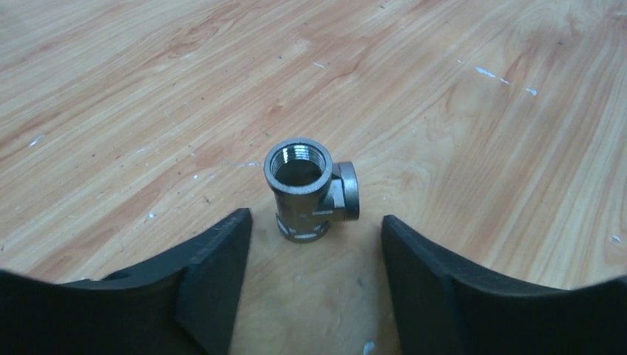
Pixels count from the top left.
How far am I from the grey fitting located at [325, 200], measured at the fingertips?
Approximately 2.6 cm.
